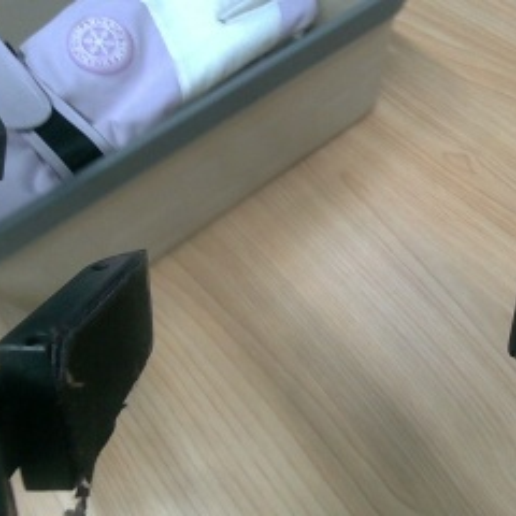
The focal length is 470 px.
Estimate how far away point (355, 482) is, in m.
0.198
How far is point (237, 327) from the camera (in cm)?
23.5
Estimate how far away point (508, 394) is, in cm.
21.1
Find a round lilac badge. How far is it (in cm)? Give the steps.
Pixel: (99, 41)
Edges: (69, 45), (132, 45)
Size in pixels = 132 - 69 = 63 px
Real size: about 2.9 cm
Depth = focal length * real size / size in pixels = 470 * 2.9 / 63 = 21.6 cm
